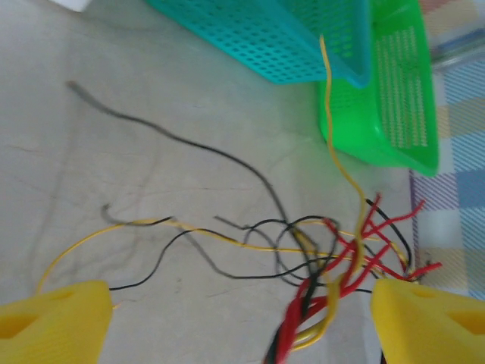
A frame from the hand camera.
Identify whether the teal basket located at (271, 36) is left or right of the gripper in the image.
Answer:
right
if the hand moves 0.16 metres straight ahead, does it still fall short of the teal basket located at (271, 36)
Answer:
yes
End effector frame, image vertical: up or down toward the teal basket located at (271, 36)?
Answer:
up
